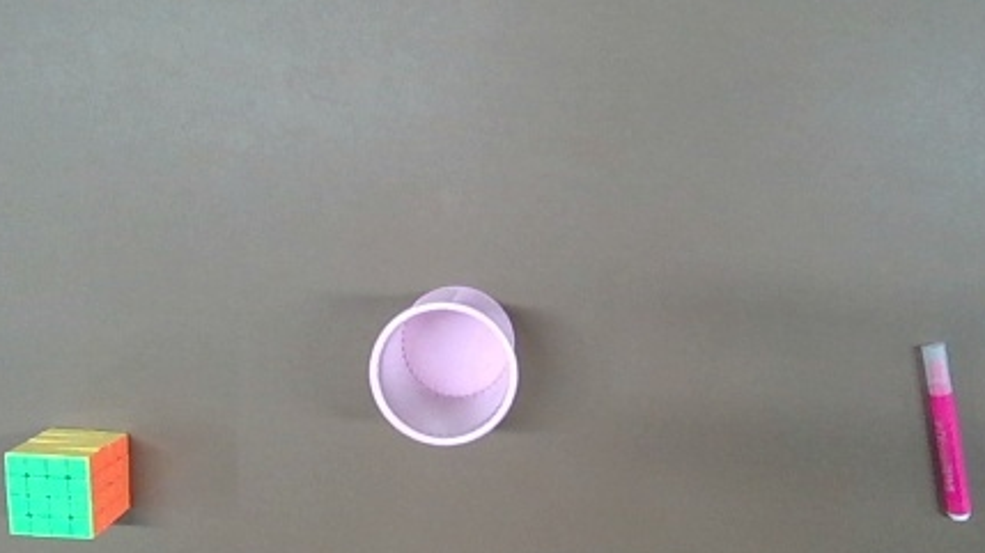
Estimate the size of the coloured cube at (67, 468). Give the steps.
Real span ≈ 7.9 cm
Opposite edges: (67, 430), (67, 538)
Span in the image = 538 − 430 = 108 px
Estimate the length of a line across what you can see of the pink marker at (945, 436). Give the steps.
Real span ≈ 12.9 cm
Opposite edges: (931, 346), (959, 520)
Span in the image = √((959 − 931)² + (520 − 346)²) = 176 px
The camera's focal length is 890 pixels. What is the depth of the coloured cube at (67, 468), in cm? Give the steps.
Distance = focal length × real span / span in the image = 890 × 7.9 / 108 = 65.1 cm
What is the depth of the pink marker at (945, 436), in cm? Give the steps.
Distance = focal length × real span / span in the image = 890 × 12.9 / 176 = 65.2 cm
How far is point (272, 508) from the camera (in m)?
0.662
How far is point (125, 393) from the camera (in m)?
0.650
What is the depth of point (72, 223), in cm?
62.8
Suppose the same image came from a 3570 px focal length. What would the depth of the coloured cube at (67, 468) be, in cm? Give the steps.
Distance = focal length × real span / span in the image = 3570 × 7.9 / 108 = 261.1 cm
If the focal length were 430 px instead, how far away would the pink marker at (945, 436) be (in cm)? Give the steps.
Distance = focal length × real span / span in the image = 430 × 12.9 / 176 = 31.5 cm
